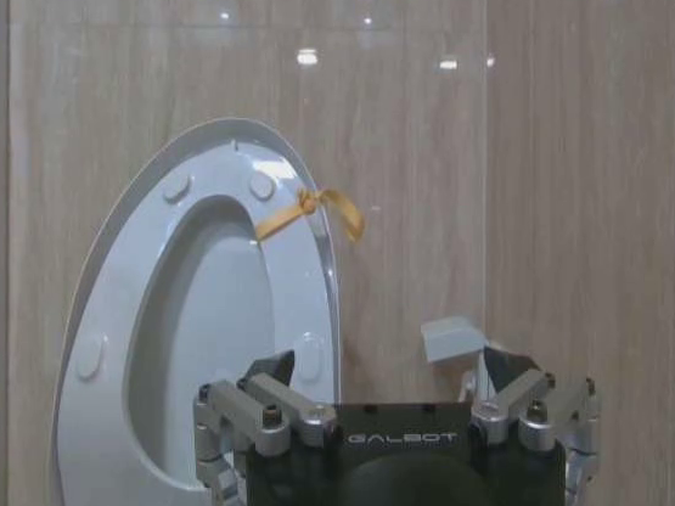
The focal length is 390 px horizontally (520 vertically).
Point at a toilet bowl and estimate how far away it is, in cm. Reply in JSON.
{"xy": [184, 301], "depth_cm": 60.0}
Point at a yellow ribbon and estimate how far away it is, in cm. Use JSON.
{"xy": [308, 198], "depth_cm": 57.2}
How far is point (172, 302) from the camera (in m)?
0.589
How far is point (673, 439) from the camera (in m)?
0.297
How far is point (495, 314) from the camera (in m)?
0.753
